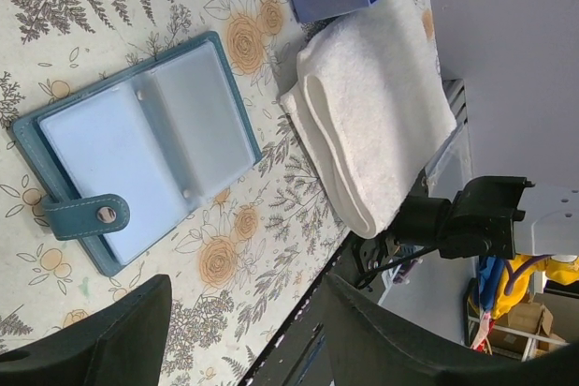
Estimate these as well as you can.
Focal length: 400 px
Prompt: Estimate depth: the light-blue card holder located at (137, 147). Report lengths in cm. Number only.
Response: 24.4

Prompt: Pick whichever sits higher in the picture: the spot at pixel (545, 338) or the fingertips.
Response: the fingertips

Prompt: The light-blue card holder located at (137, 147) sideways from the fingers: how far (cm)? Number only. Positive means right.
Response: -6.9

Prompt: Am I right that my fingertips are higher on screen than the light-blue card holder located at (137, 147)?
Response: no

